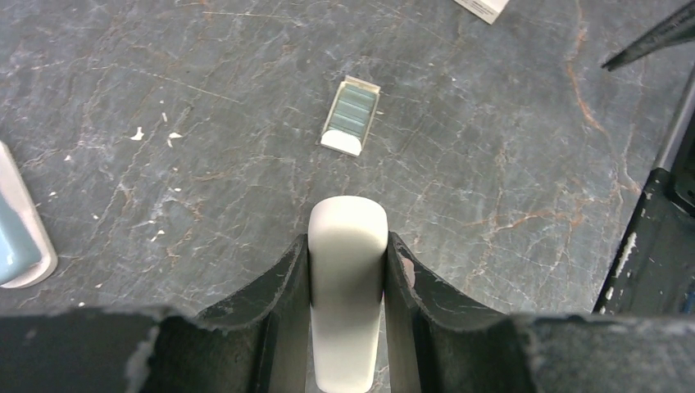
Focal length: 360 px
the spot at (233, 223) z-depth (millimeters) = 246
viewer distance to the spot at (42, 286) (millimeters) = 216
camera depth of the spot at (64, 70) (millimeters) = 260
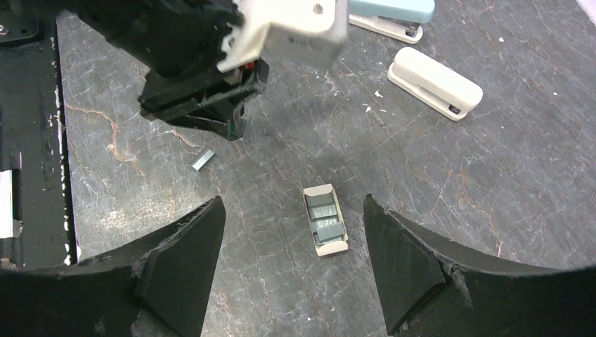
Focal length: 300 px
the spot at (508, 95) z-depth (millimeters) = 379
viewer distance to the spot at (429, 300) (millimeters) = 77
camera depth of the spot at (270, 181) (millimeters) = 321
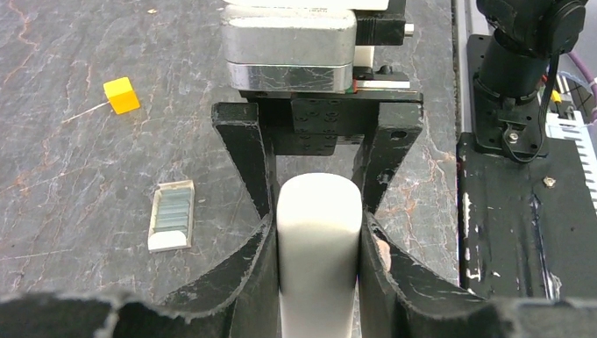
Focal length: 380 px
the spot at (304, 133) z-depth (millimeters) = 212
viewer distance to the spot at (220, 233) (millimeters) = 323
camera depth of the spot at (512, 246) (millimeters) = 297
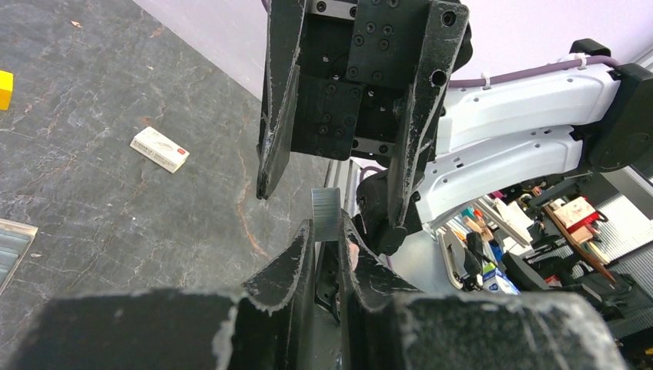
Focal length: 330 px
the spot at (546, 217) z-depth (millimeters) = 3050
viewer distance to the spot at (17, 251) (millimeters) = 232
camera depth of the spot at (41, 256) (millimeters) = 249
